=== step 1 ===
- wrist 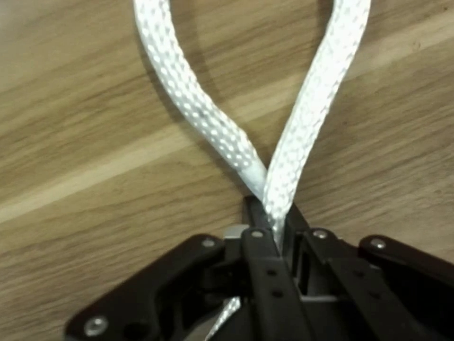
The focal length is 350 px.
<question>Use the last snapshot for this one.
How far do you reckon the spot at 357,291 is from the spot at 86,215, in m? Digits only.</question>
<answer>0.132</answer>
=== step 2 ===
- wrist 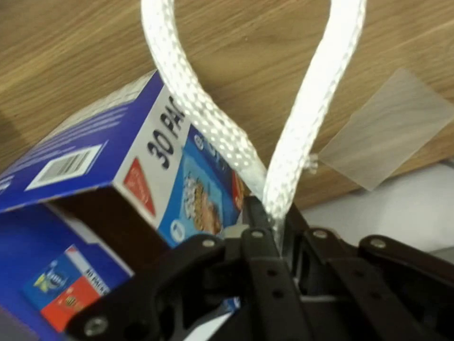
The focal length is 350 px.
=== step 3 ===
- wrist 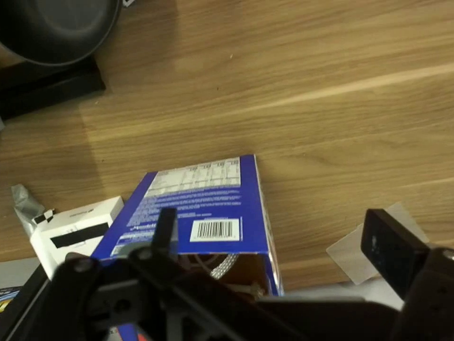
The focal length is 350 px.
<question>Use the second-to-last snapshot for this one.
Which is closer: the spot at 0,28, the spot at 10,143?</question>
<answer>spot at 0,28</answer>
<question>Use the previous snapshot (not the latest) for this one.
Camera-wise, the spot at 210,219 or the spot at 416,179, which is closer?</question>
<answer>spot at 210,219</answer>
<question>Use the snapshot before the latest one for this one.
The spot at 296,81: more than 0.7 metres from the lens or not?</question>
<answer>no</answer>
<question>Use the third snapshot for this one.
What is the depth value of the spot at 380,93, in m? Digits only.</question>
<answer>0.478</answer>
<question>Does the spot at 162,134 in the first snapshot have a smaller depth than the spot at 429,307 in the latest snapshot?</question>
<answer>no</answer>
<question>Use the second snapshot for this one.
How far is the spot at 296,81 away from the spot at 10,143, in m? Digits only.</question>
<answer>0.367</answer>
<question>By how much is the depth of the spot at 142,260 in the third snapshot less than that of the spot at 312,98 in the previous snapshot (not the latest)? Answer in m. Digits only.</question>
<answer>0.033</answer>
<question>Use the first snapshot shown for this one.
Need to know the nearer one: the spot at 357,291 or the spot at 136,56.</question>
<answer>spot at 357,291</answer>
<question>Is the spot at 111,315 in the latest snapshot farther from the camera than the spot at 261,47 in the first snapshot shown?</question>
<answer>no</answer>
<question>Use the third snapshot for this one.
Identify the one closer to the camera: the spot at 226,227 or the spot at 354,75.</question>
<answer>spot at 226,227</answer>
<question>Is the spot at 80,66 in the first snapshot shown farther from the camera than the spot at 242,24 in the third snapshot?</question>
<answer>no</answer>
